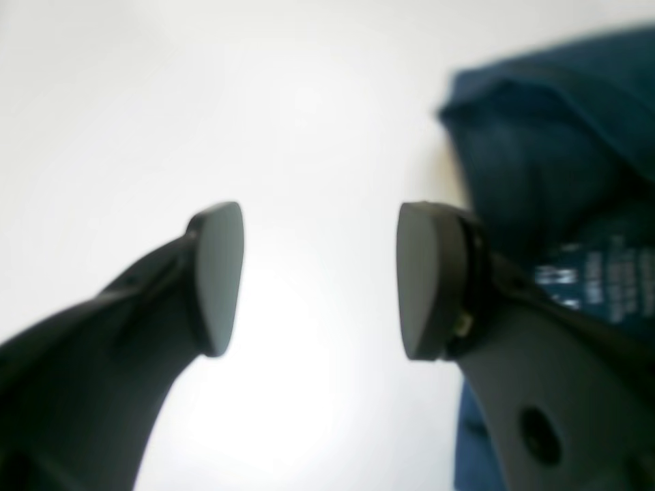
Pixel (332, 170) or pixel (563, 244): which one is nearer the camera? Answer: pixel (563, 244)
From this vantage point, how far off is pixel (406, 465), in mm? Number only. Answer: 167
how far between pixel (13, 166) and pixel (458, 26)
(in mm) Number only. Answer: 320
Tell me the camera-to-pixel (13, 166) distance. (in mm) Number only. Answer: 278
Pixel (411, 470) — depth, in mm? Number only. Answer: 166
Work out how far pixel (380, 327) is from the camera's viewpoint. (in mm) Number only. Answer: 177
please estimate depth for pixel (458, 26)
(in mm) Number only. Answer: 180
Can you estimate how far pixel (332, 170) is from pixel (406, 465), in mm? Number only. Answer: 145
